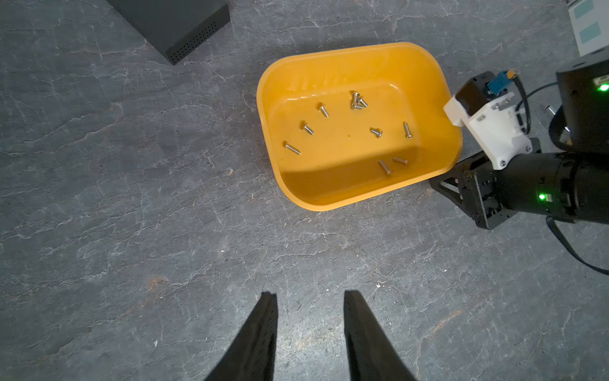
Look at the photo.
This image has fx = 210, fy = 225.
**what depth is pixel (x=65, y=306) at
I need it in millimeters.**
around 217mm

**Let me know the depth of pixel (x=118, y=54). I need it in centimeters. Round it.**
around 26cm

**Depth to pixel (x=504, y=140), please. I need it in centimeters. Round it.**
around 22cm

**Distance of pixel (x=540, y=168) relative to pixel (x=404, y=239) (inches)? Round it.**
around 6in

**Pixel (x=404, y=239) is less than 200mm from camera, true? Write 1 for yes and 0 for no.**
0

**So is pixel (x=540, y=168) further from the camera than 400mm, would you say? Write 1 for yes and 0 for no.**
0

